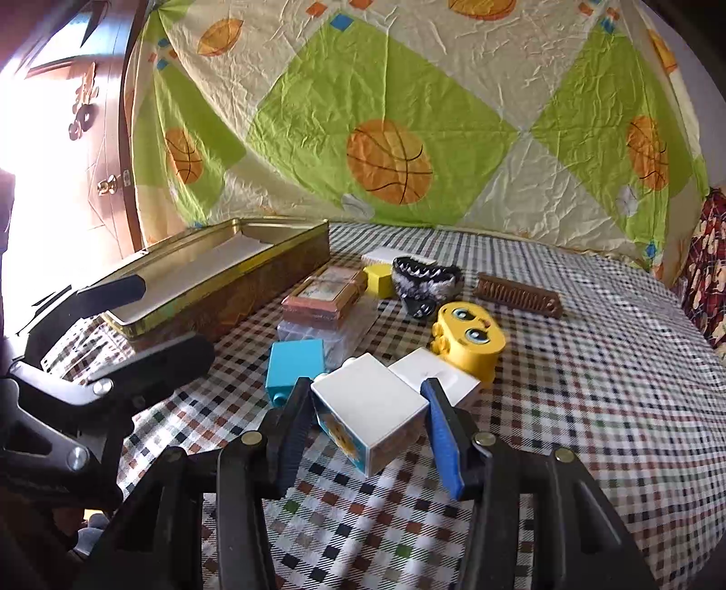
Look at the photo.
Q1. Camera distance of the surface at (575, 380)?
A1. 0.163 metres

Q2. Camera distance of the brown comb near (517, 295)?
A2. 0.248 metres

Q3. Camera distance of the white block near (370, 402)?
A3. 0.100 metres

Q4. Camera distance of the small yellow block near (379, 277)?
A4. 0.260 metres

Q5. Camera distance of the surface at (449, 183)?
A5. 0.428 metres

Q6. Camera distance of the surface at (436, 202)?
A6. 0.452 metres

